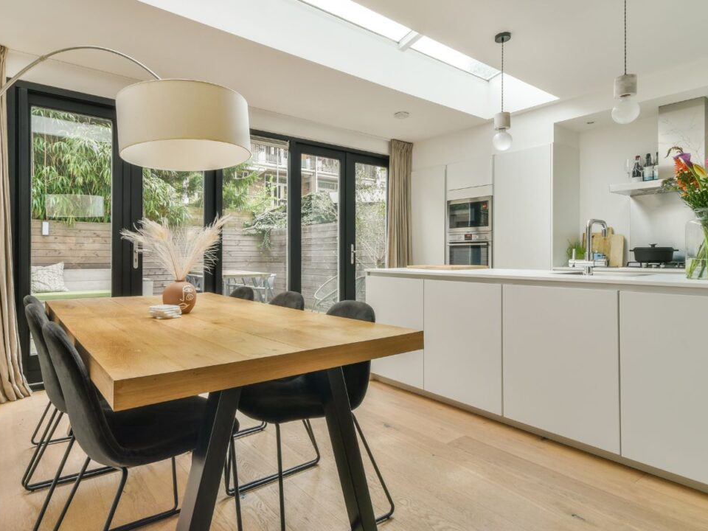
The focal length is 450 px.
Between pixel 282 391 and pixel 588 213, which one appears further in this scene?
pixel 588 213

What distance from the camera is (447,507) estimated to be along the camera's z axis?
1777mm

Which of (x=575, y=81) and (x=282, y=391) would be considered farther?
(x=575, y=81)

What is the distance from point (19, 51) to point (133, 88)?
86.3 inches

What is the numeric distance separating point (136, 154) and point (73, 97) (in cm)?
190

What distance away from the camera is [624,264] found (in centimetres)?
438

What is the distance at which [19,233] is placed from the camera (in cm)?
308

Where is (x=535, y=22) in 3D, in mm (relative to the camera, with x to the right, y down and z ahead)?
(1172, -1586, 3036)

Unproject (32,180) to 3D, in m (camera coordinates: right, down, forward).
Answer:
(-2.37, -0.63, 3.18)

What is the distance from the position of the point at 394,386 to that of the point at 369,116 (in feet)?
8.88

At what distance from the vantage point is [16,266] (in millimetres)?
3073

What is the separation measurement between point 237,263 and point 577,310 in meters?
3.09

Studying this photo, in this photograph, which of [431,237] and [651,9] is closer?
[651,9]

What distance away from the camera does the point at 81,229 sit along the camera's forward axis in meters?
3.37

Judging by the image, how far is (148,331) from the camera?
150cm

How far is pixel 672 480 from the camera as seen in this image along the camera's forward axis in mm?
2031

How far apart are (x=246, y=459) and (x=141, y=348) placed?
1.18 meters

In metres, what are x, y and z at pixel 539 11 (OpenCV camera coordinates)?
(1.15, -1.59, 2.91)

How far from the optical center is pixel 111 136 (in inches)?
138

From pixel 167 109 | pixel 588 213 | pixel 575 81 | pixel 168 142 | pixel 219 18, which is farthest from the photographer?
pixel 588 213

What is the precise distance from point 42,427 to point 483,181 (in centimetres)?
443

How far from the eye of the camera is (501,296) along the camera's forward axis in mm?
2610

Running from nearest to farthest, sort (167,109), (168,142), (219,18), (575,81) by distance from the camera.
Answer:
(167,109) < (168,142) < (219,18) < (575,81)
